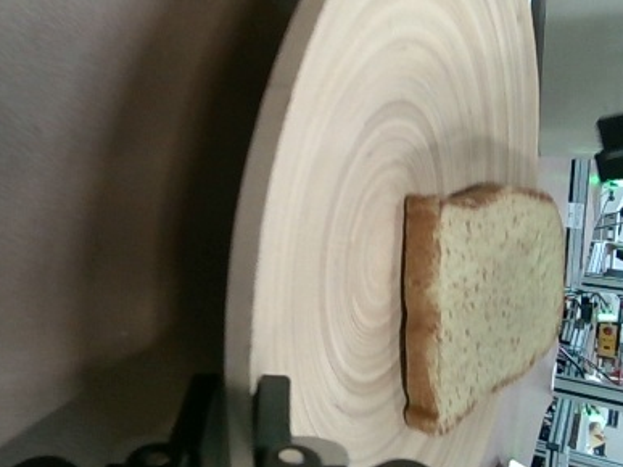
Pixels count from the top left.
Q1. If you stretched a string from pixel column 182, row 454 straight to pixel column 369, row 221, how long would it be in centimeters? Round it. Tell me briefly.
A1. Just about 15 centimeters.

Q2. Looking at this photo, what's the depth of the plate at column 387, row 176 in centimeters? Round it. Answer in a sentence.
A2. I'd say 26 centimeters.

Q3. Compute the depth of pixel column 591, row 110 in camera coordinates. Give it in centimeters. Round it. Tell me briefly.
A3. Roughly 65 centimeters.

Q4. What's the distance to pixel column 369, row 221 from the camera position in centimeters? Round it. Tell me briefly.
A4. About 26 centimeters.

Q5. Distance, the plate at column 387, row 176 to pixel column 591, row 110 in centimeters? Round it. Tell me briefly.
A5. roughly 47 centimeters

